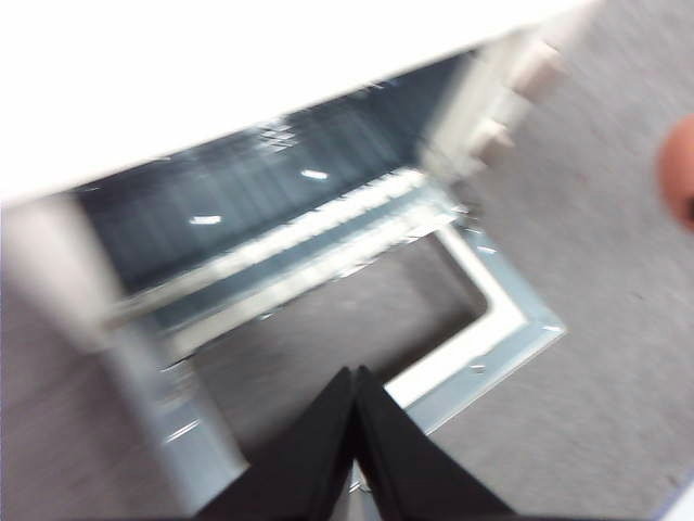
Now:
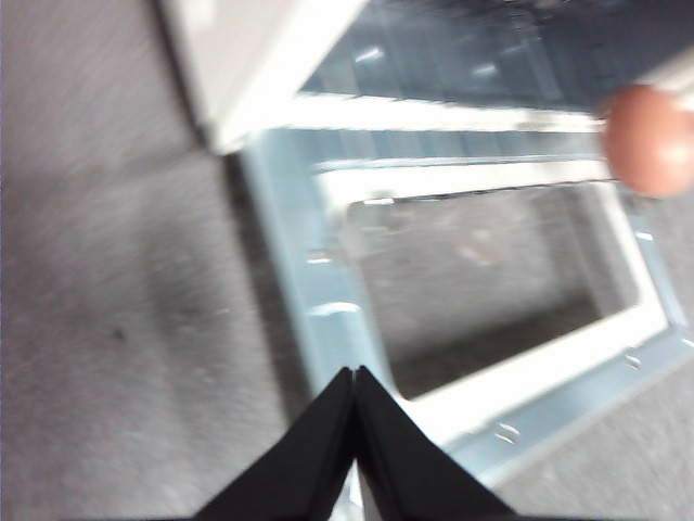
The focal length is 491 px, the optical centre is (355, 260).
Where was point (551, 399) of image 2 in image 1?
hidden
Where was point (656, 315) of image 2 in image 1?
[511, 316]
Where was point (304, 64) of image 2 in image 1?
[96, 307]
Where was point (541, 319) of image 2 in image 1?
[418, 352]
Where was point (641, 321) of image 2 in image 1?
[489, 330]
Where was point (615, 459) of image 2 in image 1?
[517, 445]
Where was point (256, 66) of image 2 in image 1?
[71, 321]
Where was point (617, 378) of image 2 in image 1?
[458, 390]
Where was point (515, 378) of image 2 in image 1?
hidden
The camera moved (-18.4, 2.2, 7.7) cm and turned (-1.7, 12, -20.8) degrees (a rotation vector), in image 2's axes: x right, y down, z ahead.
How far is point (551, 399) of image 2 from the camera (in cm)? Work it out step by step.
In image 1: hidden, so can't triangulate
Depth ≈ 24.7 cm
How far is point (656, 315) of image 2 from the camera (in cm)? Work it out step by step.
In image 1: (511, 316)
Lens distortion: small
Corrected for the turn = (511, 316) rotated by (1.7, -12, 20.8) degrees = (379, 331)
Parallax in x = 379 − 656 = -277 px
Pixels from centre = 379 − 355 = 24 px
Depth = (focal length × move right − pixels from centre × move ahead) / parallax = (491 × (-18.4) − 24 × 7.7) / (-277) = (-9034.4 − 184.8) / (-277) = -9219.2 / (-277) = 33.3 cm
